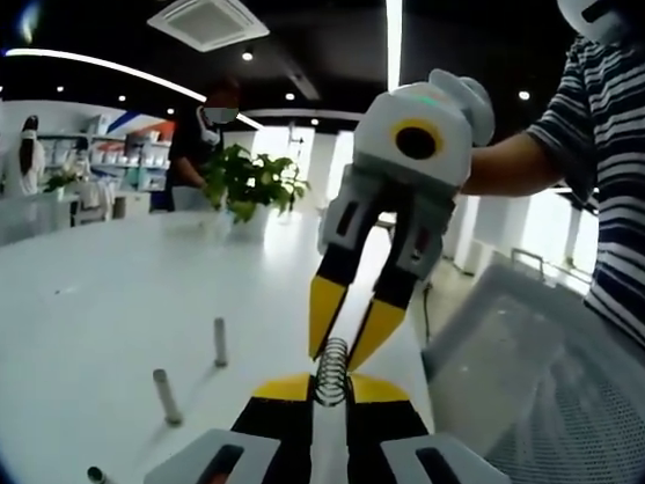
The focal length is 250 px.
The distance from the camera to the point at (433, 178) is 0.137 m.
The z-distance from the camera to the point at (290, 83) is 3.722 m.
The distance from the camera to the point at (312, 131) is 4.885 m.
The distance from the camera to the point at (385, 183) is 0.160 m.
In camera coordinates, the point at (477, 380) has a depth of 0.206 m.
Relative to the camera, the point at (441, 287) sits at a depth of 3.085 m.
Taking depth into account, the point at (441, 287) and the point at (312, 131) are 3.979 m apart.
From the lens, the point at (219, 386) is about 0.196 m away.
